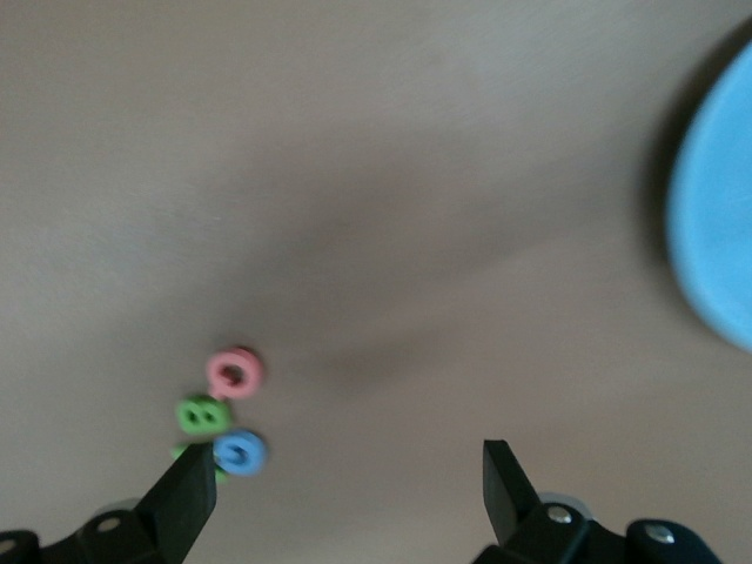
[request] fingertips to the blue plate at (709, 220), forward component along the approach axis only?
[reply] Around 8.2 cm to go.
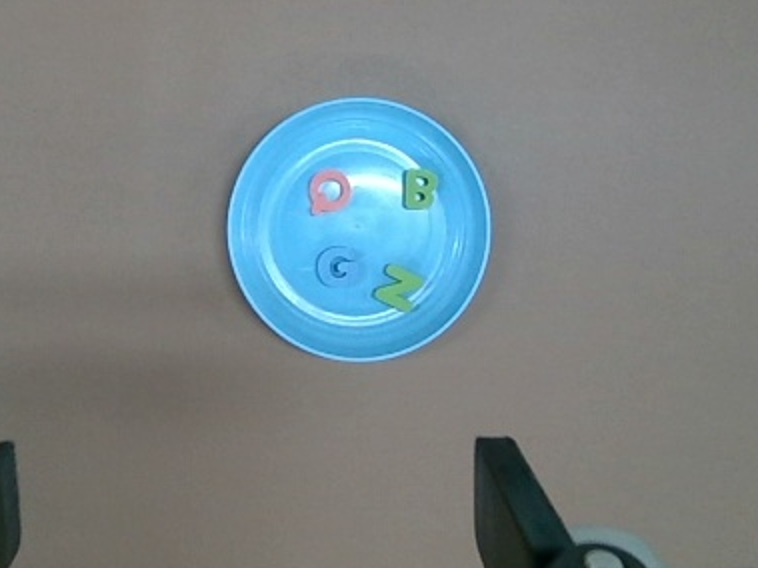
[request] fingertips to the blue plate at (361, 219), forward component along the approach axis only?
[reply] Around 43.9 cm to go.
